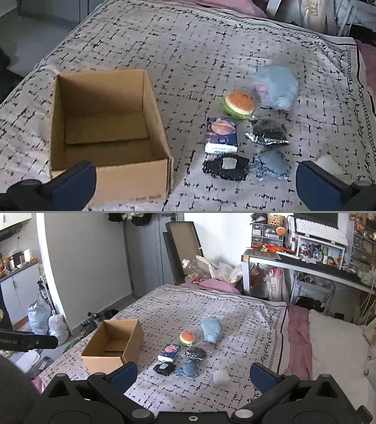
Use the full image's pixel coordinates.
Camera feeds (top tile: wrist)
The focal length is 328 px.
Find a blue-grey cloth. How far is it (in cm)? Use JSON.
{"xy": [271, 166], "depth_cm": 49.7}
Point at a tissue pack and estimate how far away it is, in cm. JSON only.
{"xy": [222, 134], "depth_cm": 53.4}
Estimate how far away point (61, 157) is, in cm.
44.0
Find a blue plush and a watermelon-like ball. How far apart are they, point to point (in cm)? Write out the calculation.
Blue plush: pixel (274, 85), depth ≈ 60.8 cm
Watermelon-like ball: pixel (238, 105), depth ≈ 59.5 cm
Gap in the image plane ≈ 8.0 cm
Depth gap = 60.8 - 59.5 = 1.3 cm
Straight-line distance = √(gap in the image plane² + depth gap²) = √(8.0² + 1.3²) = 8.1 cm
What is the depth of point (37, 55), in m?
1.49
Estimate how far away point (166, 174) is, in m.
0.41
